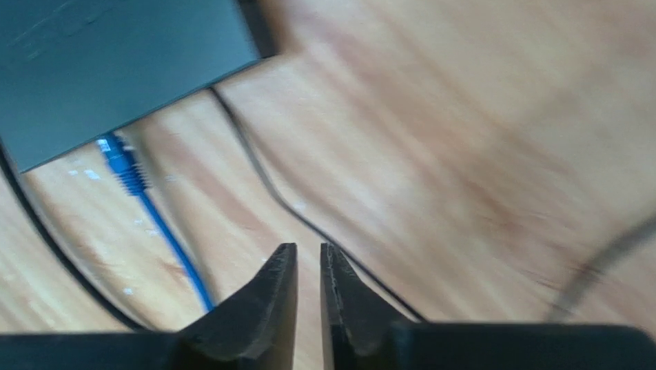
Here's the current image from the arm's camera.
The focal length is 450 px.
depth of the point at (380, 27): 19 centimetres
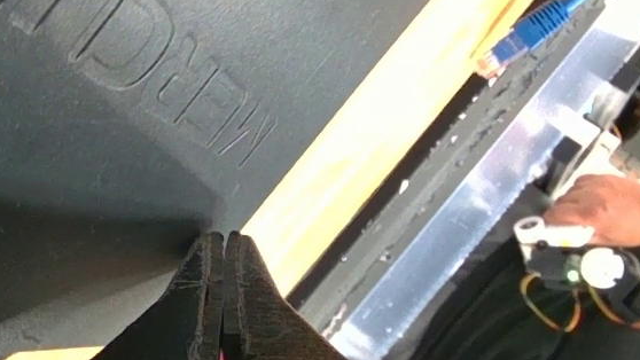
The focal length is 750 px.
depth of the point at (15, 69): 7 centimetres
